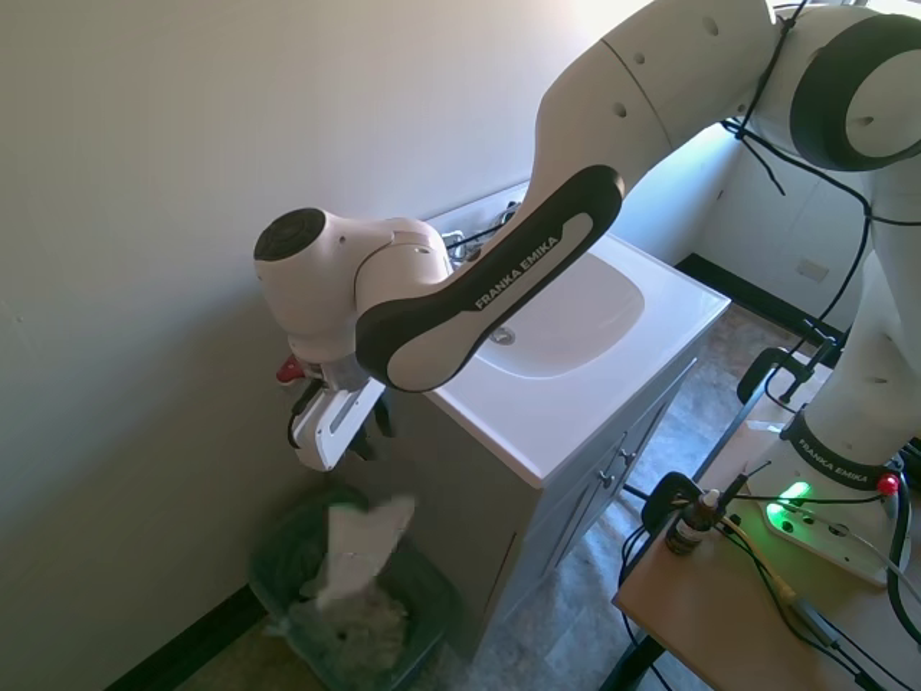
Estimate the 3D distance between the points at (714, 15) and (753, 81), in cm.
6.5
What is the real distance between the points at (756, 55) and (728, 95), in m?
0.031
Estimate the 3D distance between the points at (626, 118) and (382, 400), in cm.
43.2
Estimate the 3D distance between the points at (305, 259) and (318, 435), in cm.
19.5
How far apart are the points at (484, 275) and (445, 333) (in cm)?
5.7
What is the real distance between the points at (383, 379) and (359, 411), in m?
0.180
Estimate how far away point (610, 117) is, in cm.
43.6
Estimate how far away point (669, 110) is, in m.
0.432
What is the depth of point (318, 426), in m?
0.589
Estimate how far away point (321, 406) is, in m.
0.595
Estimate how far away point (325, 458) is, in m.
0.616
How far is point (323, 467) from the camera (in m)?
0.616
